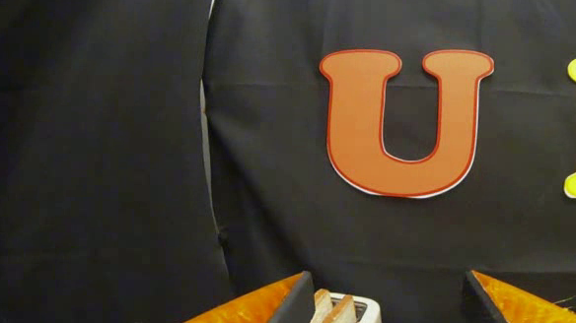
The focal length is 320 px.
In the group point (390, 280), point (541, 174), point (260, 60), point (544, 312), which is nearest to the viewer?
point (544, 312)

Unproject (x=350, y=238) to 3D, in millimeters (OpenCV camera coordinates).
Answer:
(113, 169, 579)

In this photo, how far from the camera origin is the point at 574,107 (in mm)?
361

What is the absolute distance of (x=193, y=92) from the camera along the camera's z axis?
0.639 meters

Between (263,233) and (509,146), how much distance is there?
1.762 feet

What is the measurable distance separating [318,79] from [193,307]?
64.4 cm

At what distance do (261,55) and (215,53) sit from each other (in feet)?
0.386

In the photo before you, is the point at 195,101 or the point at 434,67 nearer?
the point at 434,67

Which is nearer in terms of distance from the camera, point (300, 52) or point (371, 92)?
point (371, 92)

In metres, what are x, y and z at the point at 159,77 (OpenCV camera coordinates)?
(-0.278, -0.182, 0.589)

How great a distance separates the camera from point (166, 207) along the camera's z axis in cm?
62.5

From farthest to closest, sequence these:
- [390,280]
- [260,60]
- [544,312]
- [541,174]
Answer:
[260,60] → [390,280] → [541,174] → [544,312]

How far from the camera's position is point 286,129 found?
0.617 m

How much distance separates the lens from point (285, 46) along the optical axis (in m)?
0.609

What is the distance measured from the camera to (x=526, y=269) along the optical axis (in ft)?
1.383

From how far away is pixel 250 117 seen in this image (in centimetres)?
64.5

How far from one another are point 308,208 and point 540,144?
1.492 ft

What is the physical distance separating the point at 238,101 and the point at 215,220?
11.70 inches

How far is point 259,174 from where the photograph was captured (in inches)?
25.42

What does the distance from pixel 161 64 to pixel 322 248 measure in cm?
53.2

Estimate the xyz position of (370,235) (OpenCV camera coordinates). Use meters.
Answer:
(0.148, 0.160, 0.561)

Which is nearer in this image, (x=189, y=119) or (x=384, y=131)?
(x=384, y=131)

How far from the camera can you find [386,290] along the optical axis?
558mm
